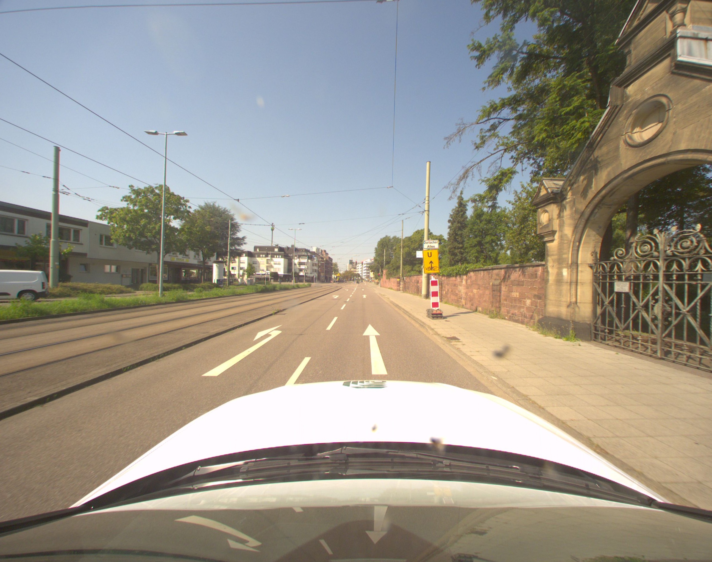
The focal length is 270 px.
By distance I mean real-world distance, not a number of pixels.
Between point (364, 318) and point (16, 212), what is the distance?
31.2 metres

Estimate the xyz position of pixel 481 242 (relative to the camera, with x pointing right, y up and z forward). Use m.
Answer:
(23.58, 7.11, 52.28)

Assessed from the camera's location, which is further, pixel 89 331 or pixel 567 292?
pixel 89 331

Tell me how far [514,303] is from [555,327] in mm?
2379

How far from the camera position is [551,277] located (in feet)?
23.4

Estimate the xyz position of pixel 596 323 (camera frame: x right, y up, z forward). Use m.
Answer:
(5.51, -1.02, 6.23)

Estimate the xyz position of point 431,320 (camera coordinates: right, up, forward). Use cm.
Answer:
(252, -145, 946)

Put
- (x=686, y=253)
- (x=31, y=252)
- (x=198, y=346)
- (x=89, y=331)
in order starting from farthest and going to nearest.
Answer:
(x=31, y=252) → (x=89, y=331) → (x=198, y=346) → (x=686, y=253)

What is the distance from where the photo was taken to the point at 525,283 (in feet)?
27.6

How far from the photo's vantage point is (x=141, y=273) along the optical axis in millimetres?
37047

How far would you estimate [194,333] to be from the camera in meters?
7.52

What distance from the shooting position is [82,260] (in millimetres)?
28815

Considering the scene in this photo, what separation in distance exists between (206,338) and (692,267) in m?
10.1

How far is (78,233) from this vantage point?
2699cm

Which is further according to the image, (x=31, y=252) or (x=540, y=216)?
(x=31, y=252)

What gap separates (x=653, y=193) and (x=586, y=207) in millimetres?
5972

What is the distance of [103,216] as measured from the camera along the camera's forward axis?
2591 centimetres

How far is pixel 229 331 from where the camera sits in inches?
318

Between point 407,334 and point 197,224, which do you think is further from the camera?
point 197,224

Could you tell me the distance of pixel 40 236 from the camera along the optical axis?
21.9 m

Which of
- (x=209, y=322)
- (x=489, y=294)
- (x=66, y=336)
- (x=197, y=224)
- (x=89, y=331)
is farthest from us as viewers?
(x=197, y=224)

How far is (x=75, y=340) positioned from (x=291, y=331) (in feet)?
16.2

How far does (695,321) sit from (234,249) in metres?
72.2
